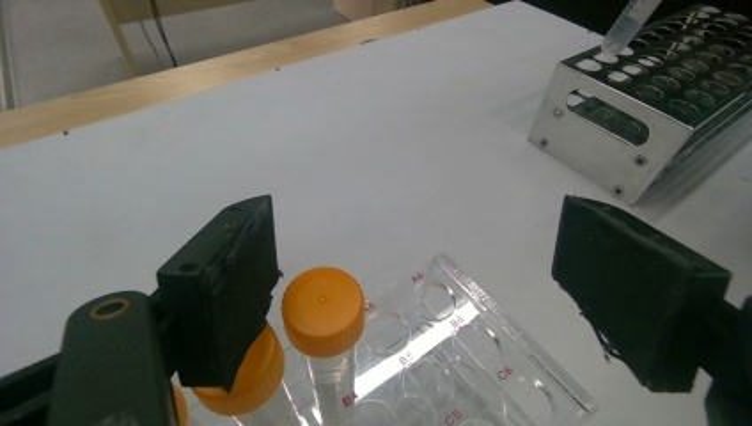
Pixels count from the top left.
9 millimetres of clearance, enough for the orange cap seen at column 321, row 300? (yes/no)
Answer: no
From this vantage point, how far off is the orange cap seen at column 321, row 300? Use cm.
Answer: 9.6 centimetres
